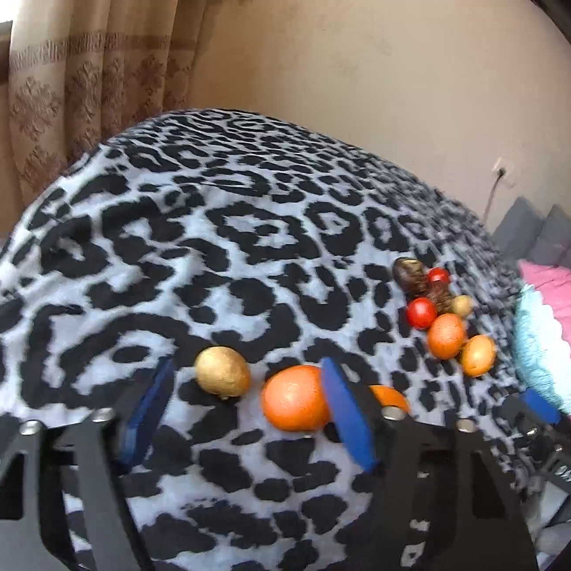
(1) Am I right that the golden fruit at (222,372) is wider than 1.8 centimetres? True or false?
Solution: True
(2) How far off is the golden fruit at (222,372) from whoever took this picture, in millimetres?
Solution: Approximately 129 millimetres
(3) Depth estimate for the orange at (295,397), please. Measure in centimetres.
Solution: Approximately 12.0 centimetres
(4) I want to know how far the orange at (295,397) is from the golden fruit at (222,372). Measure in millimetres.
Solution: Approximately 38 millimetres
